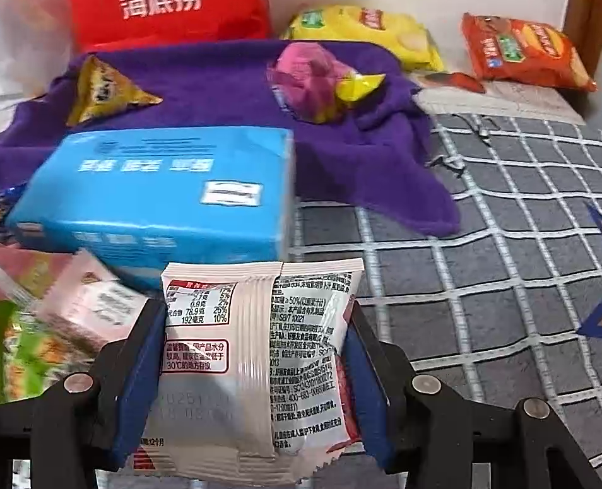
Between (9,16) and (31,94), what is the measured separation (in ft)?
0.38

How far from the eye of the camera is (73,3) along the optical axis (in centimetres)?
32.6

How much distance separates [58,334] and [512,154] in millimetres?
346

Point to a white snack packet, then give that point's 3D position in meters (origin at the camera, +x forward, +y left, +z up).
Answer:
[265,362], at (0.099, 0.009, -0.031)

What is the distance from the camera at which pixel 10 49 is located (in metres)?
0.32

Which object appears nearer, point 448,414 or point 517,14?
point 448,414

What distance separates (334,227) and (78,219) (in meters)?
0.15

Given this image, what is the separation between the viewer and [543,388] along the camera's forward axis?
6.45 inches

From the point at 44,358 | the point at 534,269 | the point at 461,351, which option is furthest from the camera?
the point at 534,269

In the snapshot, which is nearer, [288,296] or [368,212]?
[288,296]

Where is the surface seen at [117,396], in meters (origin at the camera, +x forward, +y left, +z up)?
(0.072, 0.038, -0.033)

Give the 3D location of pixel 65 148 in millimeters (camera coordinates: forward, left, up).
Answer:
(205, 145, 58)

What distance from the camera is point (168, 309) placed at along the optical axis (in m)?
0.11

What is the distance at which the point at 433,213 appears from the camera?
23.8 cm

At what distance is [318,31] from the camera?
381 millimetres

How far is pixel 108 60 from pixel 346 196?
0.33 m

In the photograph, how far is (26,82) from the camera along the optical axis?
36.4cm

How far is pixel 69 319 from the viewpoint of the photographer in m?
0.16
